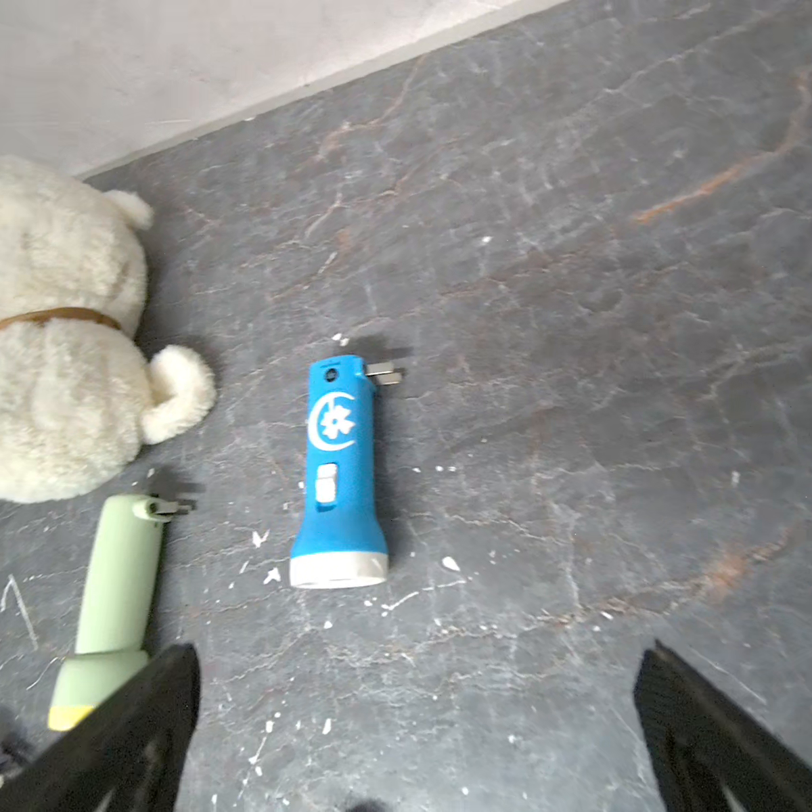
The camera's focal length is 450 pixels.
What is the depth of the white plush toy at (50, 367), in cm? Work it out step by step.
True span ≈ 22.8 cm
Opposite edges: (10, 157), (75, 494)
Span in the image = √((75 - 10)² + (494 - 157)²) = 343 px
Depth = focal length · true span / span in the image = 450 · 22.8 / 343 = 29.9 cm
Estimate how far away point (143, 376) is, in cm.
31.0
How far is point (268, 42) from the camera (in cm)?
37.3
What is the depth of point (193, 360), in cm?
31.9
